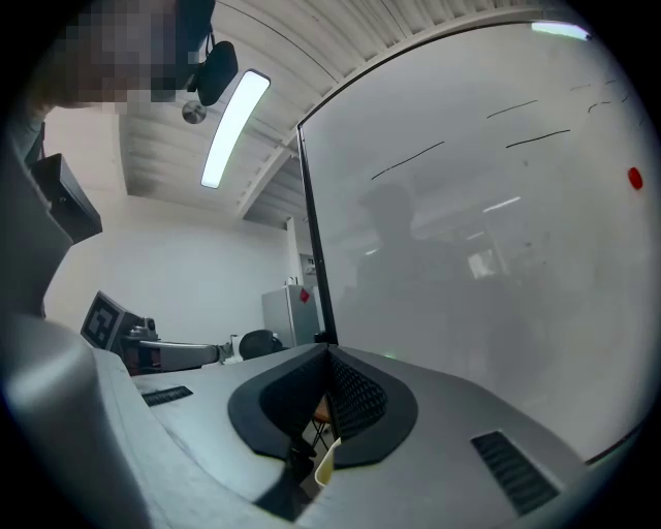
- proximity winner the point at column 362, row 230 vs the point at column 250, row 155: point at column 362, row 230
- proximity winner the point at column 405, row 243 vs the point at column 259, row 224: point at column 405, row 243
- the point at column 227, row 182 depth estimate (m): 2.06
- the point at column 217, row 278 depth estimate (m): 2.13
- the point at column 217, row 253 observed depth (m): 2.24
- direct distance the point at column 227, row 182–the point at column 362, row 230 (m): 2.75
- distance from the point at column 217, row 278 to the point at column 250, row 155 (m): 1.88
